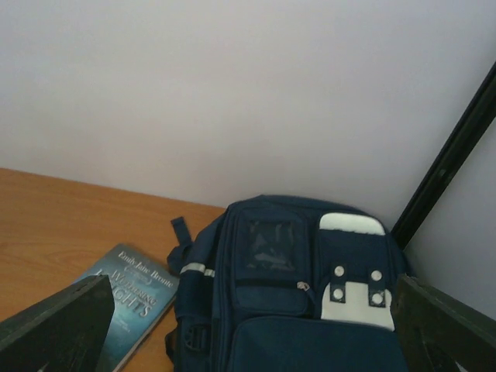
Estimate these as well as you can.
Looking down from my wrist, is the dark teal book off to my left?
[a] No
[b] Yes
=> b
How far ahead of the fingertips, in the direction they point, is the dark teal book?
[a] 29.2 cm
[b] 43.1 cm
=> a
